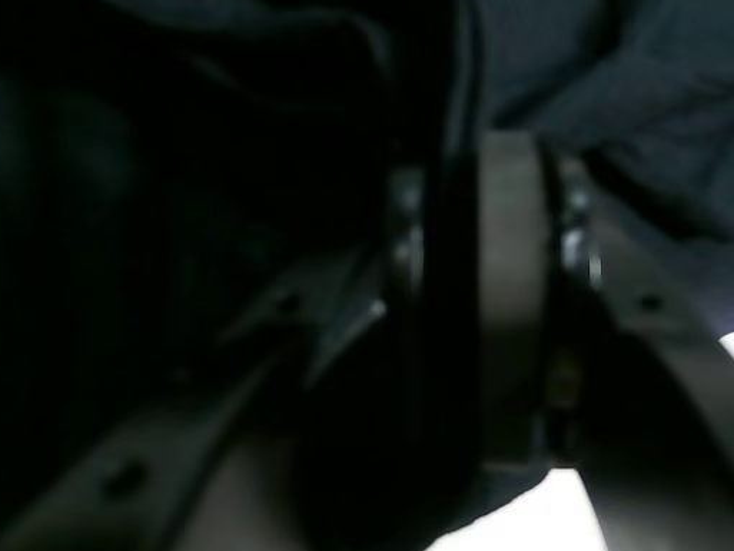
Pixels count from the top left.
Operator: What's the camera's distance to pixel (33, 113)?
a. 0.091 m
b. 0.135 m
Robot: b. 0.135 m
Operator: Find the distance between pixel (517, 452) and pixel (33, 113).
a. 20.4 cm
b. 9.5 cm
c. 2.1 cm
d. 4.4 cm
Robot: b. 9.5 cm
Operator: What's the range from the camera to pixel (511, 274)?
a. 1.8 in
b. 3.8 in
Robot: b. 3.8 in
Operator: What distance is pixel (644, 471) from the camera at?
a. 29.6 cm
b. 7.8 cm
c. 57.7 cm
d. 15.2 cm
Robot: b. 7.8 cm
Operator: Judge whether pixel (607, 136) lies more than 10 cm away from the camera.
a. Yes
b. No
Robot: a. Yes
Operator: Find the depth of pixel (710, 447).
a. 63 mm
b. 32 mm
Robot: a. 63 mm
